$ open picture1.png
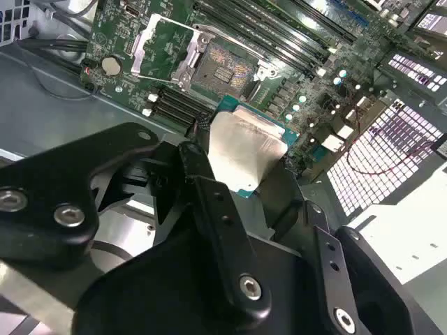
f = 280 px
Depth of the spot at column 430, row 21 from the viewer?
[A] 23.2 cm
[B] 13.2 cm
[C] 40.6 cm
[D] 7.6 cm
A
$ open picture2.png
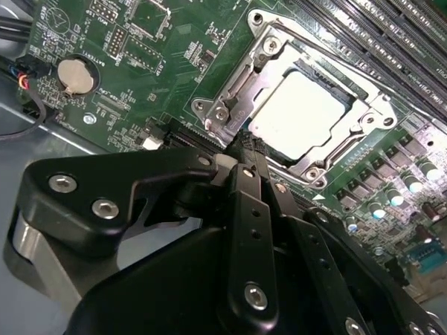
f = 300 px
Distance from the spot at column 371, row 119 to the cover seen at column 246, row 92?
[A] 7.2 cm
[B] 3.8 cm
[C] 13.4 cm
A
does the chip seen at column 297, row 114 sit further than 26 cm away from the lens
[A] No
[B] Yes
A
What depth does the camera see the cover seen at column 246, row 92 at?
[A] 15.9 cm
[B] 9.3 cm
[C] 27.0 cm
A
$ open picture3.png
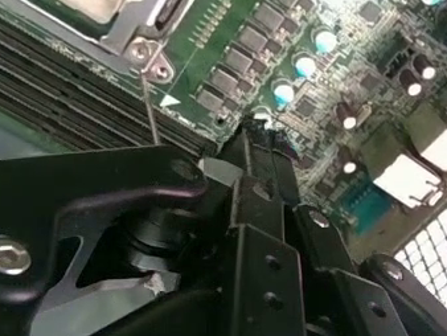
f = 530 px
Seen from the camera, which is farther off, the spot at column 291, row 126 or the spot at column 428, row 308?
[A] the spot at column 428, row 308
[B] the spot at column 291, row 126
B
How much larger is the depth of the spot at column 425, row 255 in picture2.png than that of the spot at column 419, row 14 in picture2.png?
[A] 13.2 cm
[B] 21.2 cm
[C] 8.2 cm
C
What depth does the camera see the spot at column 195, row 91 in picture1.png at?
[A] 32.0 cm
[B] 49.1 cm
A
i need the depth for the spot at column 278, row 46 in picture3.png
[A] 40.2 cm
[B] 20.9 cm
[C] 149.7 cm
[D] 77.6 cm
B
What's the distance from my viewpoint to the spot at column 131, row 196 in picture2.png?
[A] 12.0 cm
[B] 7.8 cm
B
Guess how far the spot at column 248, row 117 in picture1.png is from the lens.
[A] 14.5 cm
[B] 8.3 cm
A
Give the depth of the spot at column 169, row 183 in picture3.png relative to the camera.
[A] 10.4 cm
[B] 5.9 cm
A
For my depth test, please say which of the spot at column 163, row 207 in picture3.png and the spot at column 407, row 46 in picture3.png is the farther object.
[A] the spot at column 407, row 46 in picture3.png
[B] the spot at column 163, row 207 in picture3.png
A
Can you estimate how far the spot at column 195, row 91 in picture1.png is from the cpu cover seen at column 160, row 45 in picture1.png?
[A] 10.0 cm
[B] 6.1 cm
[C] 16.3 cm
B
